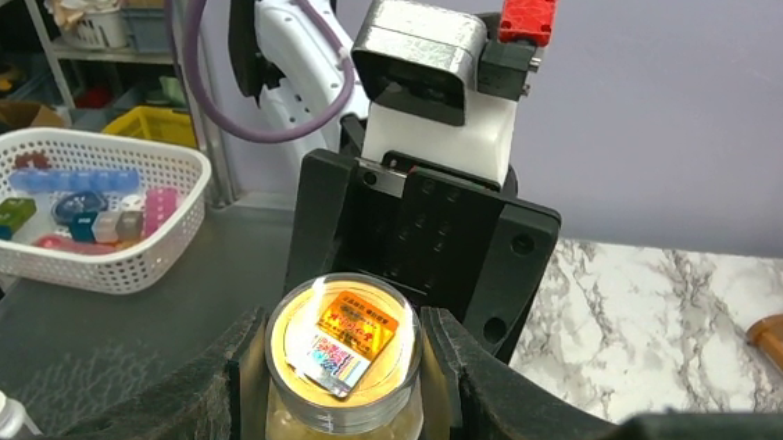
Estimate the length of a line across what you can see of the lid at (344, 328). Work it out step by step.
True size ~ 4.0 cm
Edge pixels: (339, 431), (348, 273)
Apparent size = sqrt((348 - 339)**2 + (431 - 273)**2) = 158 px
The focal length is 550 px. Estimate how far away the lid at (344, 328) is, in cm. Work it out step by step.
Depth = focal length * true size / apparent size = 550 * 4.0 / 158 = 13.9 cm
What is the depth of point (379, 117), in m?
0.222
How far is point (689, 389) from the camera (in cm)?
57.7
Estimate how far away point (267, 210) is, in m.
0.801
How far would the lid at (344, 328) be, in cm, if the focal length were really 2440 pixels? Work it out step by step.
Depth = focal length * true size / apparent size = 2440 * 4.0 / 158 = 61.8 cm
